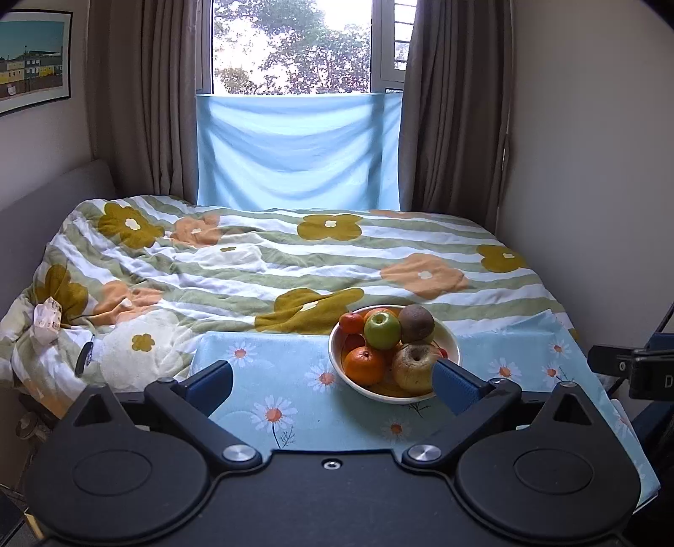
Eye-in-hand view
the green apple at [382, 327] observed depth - 42.1 cm
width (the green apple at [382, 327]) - 5.0 cm
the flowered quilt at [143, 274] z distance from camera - 98.6 cm
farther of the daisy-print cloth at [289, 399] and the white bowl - the white bowl
